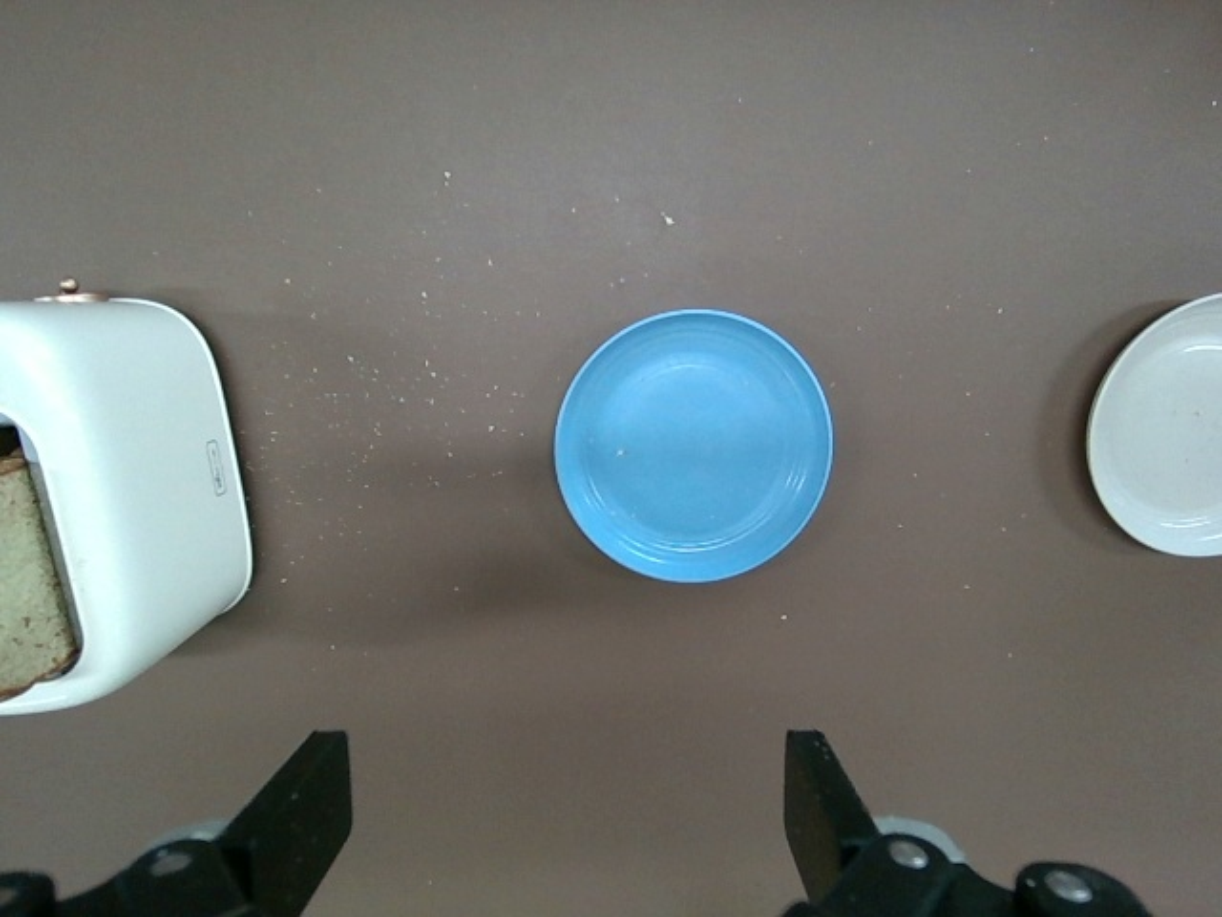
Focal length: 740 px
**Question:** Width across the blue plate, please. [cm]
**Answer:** approximately 19.8 cm

